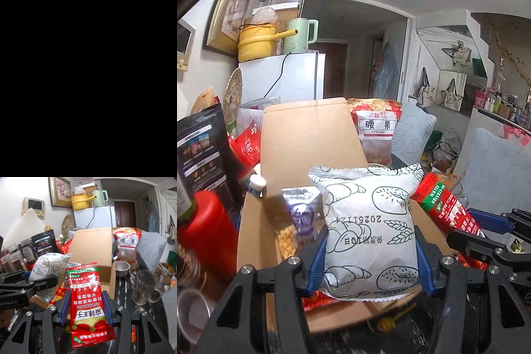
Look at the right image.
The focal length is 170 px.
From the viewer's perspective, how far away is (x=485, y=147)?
560 mm

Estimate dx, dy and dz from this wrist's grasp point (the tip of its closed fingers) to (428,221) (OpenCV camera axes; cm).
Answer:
(9.9, 2.5, 9.6)

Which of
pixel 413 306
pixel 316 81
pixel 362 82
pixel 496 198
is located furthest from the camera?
pixel 362 82

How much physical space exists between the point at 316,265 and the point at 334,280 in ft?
0.06

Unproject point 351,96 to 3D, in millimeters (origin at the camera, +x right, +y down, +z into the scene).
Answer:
(-78, -1739, 3326)

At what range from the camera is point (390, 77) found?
1.84 m

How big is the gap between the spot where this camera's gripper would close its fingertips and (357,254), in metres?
0.04

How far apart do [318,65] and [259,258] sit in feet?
3.19

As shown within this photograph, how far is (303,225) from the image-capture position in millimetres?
239

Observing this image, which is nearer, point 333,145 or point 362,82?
point 333,145

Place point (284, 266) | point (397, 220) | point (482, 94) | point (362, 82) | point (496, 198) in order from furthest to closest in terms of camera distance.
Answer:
point (362, 82), point (482, 94), point (496, 198), point (397, 220), point (284, 266)

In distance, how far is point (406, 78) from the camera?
1657 mm

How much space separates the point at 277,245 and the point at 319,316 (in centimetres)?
16.3

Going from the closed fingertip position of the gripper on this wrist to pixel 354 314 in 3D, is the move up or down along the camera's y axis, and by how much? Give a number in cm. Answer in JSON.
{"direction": "down", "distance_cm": 17.1}

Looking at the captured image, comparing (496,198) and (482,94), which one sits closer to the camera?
(496,198)

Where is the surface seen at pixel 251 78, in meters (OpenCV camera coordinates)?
(-0.573, -0.537, 0.671)

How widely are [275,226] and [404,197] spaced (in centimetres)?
30.2

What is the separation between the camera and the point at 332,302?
194 mm

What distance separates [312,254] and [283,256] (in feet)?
0.73

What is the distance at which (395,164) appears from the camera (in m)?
0.62

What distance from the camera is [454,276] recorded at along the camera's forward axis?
57 millimetres

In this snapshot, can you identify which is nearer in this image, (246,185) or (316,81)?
(246,185)

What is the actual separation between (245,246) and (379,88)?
220.5 cm

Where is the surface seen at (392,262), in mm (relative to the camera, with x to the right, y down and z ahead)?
(22, 49, 85)

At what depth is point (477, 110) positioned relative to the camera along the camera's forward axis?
126.8cm

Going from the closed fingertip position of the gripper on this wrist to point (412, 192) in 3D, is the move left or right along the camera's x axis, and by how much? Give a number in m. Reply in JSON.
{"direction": "right", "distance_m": 0.028}

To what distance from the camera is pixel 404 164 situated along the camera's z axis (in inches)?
24.32
